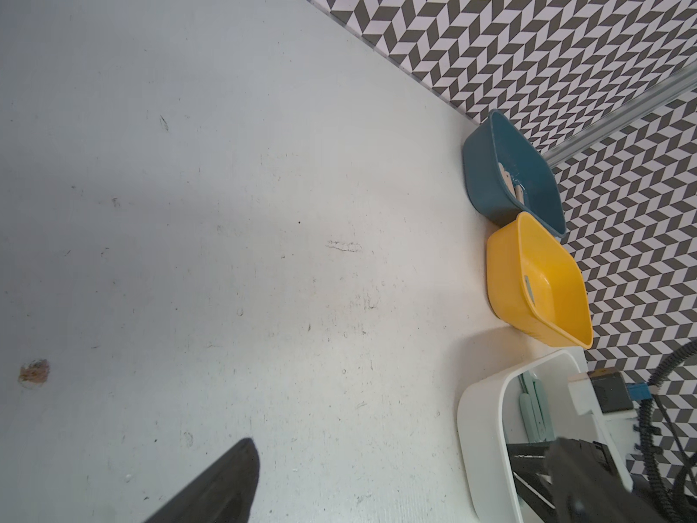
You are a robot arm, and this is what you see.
[request] Please give distance of the surface at (664, 53) from the surface at (563, 323). I need it in cm.
[reply] About 49.9 cm
[request] Can you measure the surface at (399, 462) to the surface at (664, 248) (cm)?
[reply] About 71.0 cm
[request] Who is nearer to the camera, the surface at (490, 215) or the surface at (258, 191)?
[reply] The surface at (258, 191)
[request] Please tell me the depth of the surface at (664, 53) as seen from the camera. I need it in cm.
[reply] About 48.0 cm
[request] What distance is there between the surface at (75, 308) and the surface at (258, 191) (cm)?
[reply] About 13.8 cm
[request] Depth estimate for the surface at (75, 308), please. I need it in cm.
[reply] About 18.4 cm
